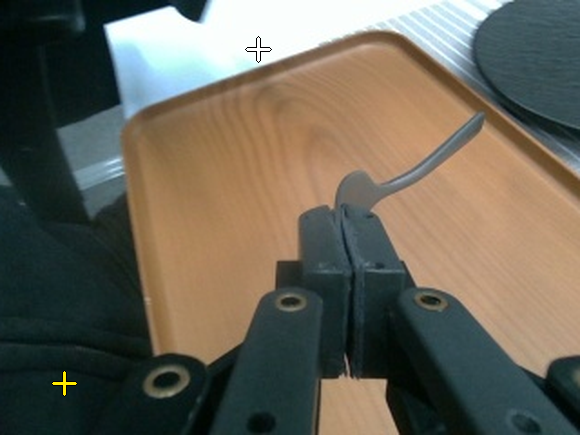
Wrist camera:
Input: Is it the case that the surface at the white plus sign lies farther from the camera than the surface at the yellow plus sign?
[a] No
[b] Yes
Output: b
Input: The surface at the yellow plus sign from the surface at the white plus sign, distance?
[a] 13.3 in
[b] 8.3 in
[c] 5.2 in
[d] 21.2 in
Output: a
